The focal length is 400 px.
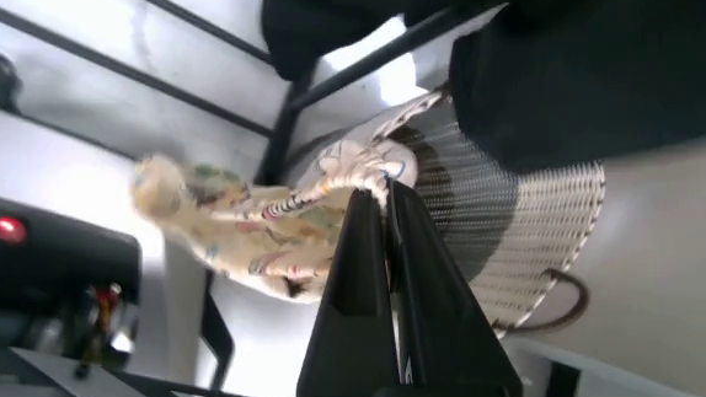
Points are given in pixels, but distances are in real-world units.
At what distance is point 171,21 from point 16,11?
0.23 m

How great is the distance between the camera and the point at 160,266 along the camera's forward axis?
489mm

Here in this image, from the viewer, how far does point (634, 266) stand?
1034 millimetres

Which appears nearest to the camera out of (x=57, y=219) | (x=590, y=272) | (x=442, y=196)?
(x=57, y=219)

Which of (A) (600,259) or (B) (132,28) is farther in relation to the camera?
(A) (600,259)

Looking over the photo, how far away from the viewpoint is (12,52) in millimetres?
619

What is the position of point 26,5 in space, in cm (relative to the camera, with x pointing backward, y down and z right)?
(-62.6, -31.3, -52.8)

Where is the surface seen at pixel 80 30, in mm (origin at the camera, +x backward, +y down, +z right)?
(-662, -287, -464)

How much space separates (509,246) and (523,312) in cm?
18.3

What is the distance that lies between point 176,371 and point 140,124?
1.437 ft

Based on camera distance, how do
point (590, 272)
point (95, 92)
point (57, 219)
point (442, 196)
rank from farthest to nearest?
1. point (590, 272)
2. point (442, 196)
3. point (95, 92)
4. point (57, 219)

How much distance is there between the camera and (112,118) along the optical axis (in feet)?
2.25

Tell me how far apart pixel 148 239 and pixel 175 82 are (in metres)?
0.37

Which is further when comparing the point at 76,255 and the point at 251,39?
the point at 251,39

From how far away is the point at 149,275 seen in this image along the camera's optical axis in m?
0.48

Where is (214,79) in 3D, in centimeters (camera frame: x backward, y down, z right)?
(-76.2, -23.0, -26.9)

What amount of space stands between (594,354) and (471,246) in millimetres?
597

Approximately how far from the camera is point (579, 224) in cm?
63.1

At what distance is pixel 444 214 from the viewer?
0.88 metres

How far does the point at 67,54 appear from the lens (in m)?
0.65

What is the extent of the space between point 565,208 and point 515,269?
0.15 meters

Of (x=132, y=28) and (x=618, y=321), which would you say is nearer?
(x=132, y=28)

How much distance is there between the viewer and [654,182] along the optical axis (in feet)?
3.45
